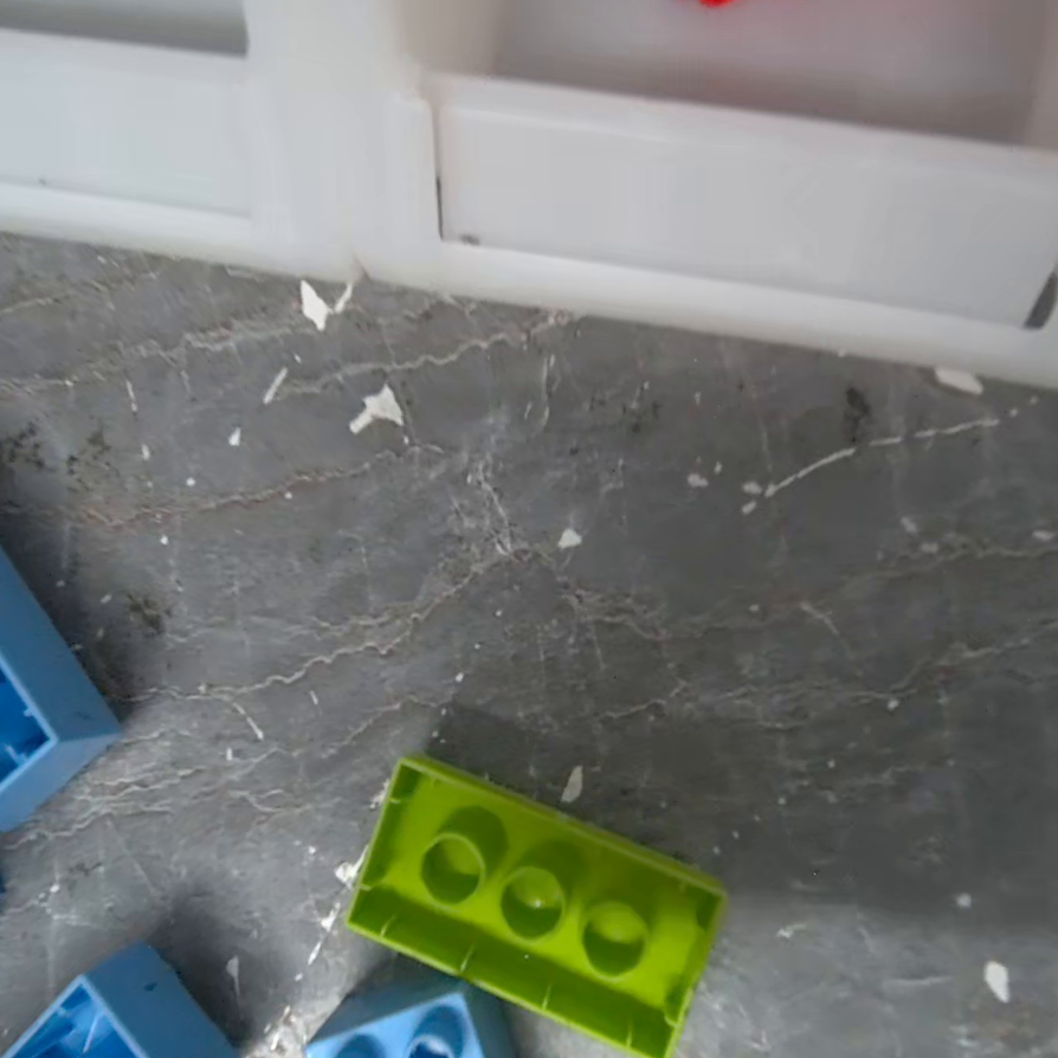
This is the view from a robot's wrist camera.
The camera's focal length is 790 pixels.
length (the lime green brick @ (509,894)) (centimetres): 6.4
the lime green brick @ (509,894) width (real) (centimetres): 3.3
